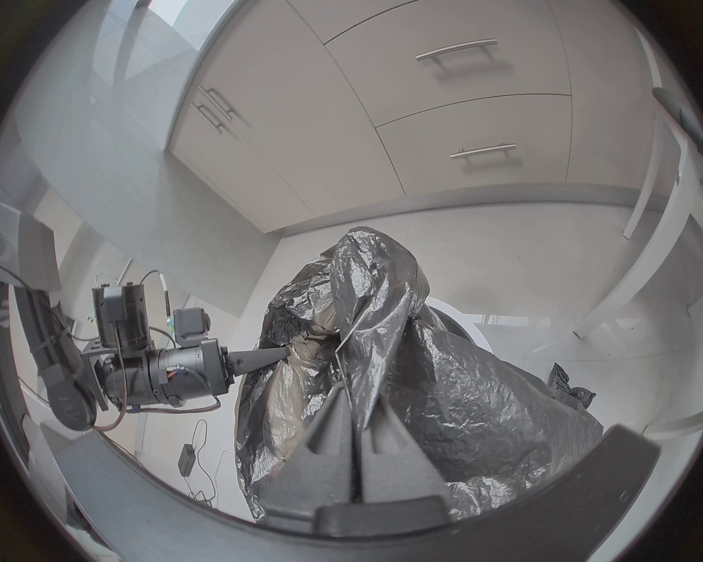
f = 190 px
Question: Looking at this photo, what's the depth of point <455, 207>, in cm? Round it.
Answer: About 56 cm

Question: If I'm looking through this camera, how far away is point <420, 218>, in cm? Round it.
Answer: About 62 cm

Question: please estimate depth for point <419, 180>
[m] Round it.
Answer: About 0.47 m

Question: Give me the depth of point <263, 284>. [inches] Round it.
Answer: About 36 in

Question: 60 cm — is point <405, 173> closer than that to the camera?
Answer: Yes

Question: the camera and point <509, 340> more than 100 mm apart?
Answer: Yes

